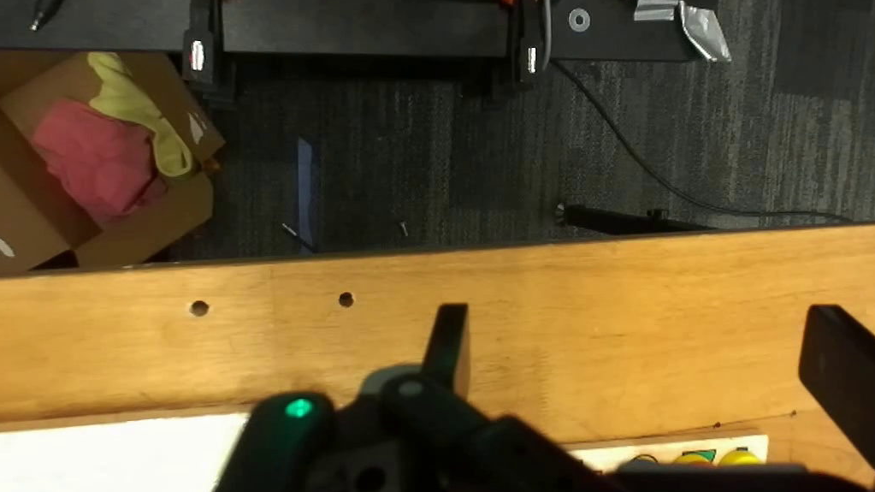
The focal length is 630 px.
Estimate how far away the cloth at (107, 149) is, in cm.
102.8
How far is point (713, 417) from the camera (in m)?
0.471
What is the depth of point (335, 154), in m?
1.293
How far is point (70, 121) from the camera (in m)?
1.032
